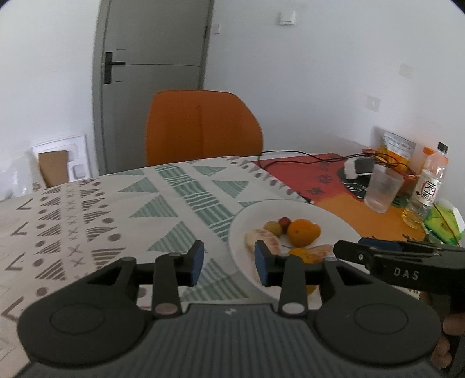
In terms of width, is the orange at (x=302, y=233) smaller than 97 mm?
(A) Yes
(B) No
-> (A) Yes
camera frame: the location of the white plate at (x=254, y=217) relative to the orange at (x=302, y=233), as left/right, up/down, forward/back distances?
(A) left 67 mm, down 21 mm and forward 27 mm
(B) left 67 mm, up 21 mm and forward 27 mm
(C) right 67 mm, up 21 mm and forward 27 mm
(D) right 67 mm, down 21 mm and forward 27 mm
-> (B) left 67 mm, up 21 mm and forward 27 mm
